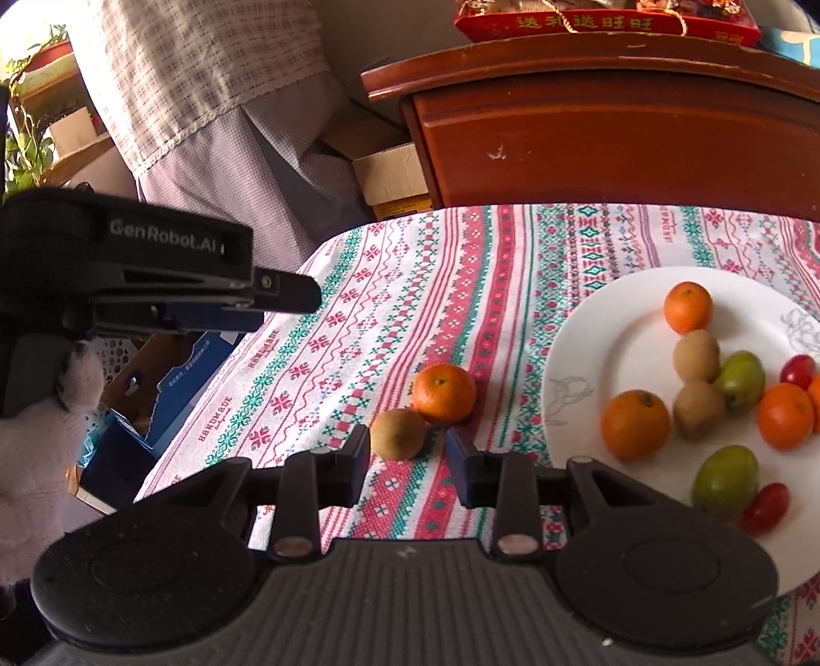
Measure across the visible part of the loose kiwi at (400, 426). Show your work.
Real span ≈ 2.6 cm
Edges: (400, 408), (400, 461)
Span in the image = 461 − 408 = 53 px
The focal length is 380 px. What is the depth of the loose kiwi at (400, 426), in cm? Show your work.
Distance = focal length × real span ÷ span in the image = 380 × 2.6 ÷ 53 = 18.6 cm
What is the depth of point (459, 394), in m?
0.186
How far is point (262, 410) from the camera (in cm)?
24.5
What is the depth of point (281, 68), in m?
0.402
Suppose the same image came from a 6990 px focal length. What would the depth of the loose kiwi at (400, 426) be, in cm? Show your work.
Distance = focal length × real span ÷ span in the image = 6990 × 2.6 ÷ 53 = 342.9 cm
